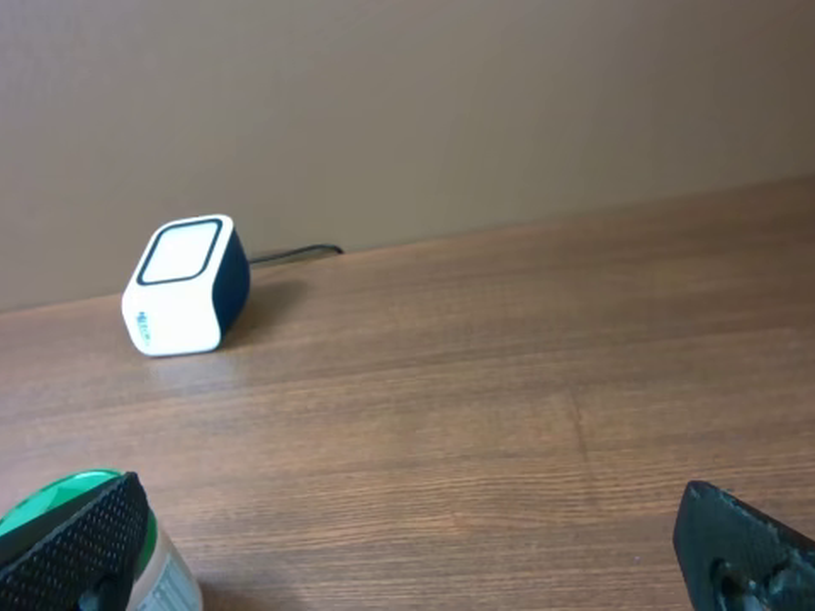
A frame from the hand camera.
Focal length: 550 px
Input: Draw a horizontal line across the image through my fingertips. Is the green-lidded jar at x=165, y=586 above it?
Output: no
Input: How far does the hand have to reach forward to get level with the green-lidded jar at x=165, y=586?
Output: 8.4 cm
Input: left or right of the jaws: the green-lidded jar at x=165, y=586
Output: left
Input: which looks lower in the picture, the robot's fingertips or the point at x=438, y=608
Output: the point at x=438, y=608
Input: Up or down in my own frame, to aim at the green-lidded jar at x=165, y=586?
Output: down
